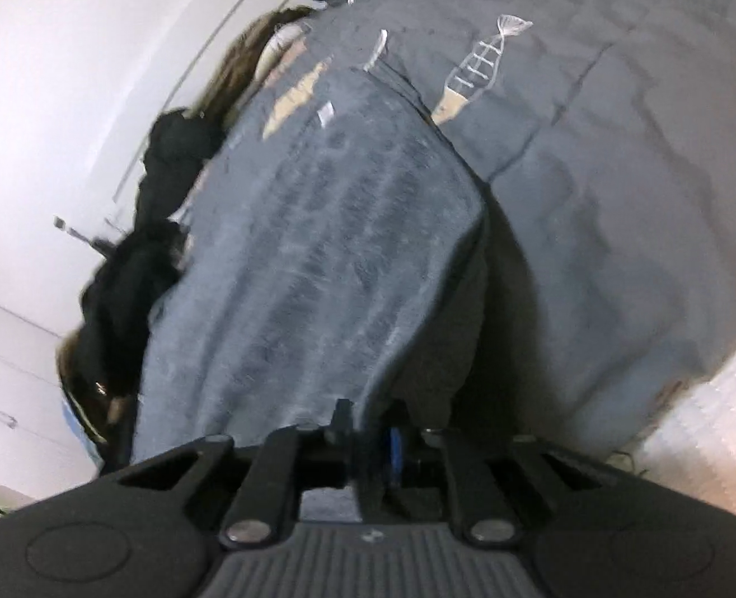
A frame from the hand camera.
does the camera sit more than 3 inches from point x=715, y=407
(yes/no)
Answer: yes
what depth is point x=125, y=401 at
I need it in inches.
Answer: about 30.6 inches
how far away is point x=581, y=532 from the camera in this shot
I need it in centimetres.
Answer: about 5.2 centimetres
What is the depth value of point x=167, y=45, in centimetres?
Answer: about 143.2 centimetres
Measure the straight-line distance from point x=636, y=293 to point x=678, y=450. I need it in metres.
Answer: about 0.069 metres
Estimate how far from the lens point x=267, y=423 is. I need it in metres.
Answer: about 0.280 metres
